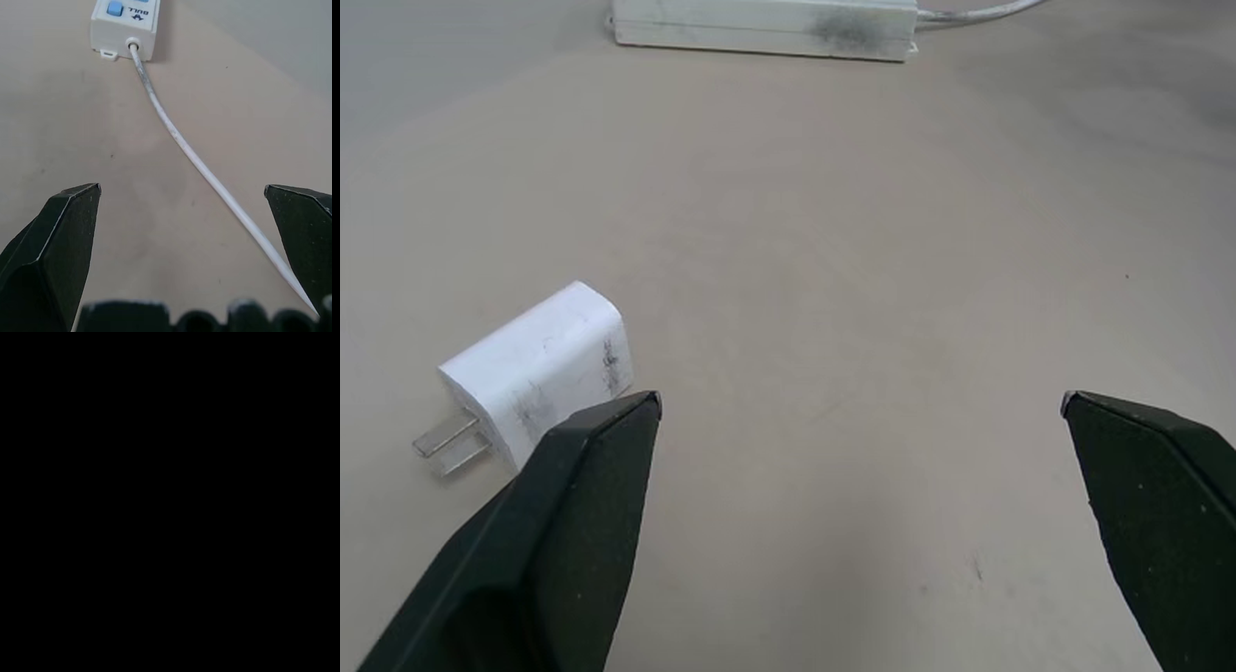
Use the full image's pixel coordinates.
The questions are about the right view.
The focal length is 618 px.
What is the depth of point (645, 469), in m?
0.096
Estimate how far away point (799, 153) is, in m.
0.271
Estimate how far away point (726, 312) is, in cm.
21.0
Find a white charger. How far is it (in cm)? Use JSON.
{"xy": [538, 370], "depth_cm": 14.8}
